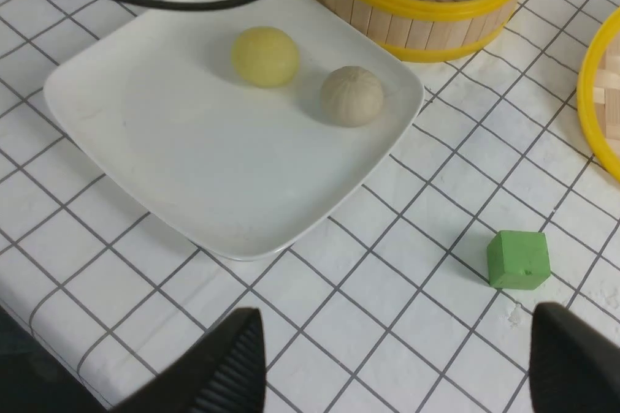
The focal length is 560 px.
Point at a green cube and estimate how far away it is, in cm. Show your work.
Pixel: (517, 254)
Opposite edges: (487, 260), (548, 260)
Size in the image = 548 - 487 = 61 px
Physical size: about 4.3 cm
Distance = focal length * physical size / size in the image = 560 * 4.3 / 61 = 39.5 cm
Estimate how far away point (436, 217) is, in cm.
43.8
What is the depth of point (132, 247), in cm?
39.6
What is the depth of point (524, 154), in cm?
47.9
